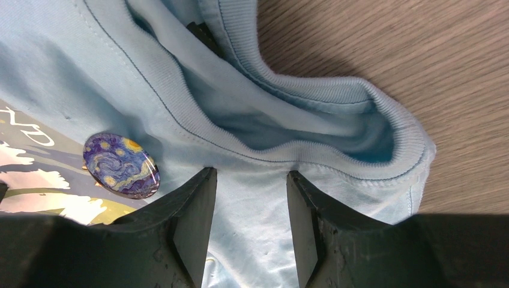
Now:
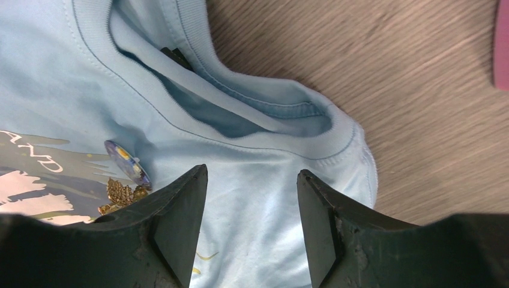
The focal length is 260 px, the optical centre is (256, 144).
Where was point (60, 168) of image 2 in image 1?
[51, 142]
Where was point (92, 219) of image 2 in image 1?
[92, 200]
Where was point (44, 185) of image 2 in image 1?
[31, 160]
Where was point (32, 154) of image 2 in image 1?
[13, 122]
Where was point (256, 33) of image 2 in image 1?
out of view
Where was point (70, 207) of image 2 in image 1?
[66, 186]
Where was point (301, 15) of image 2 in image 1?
out of view
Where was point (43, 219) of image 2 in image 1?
[36, 195]
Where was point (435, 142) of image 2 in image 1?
out of view
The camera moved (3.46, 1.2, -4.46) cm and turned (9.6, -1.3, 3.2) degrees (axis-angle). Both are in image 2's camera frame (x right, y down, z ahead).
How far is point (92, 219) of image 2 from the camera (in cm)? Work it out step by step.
Match in image 1: (92, 200)
Lens distortion: small
With the camera's turn undone = (92, 200) rotated by (-9.6, 1.3, -3.2) degrees = (96, 256)
Parallax in y = 256 − 219 = 37 px
Pixels from centre = 256 − 144 = 112 px
Depth = (focal length × move down − pixels from centre × move ahead) / parallax = (260 × 1.2 − 112 × (-4.46)) / 37 = (312 − (-499.52)) / 37 = 811.52 / 37 = 21.9 cm
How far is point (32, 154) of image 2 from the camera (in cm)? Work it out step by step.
Match in image 1: (13, 122)
Lens distortion: small
With the camera's turn undone = (13, 122) rotated by (-9.6, 1.3, -3.2) degrees = (23, 179)
Parallax in y = 179 − 154 = 25 px
Pixels from centre = 179 − 144 = 35 px
Depth = (focal length × move down − pixels from centre × move ahead) / parallax = (260 × 1.2 − 35 × (-4.46)) / 25 = (312 − (-156.1)) / 25 = 468.1 / 25 = 18.7 cm
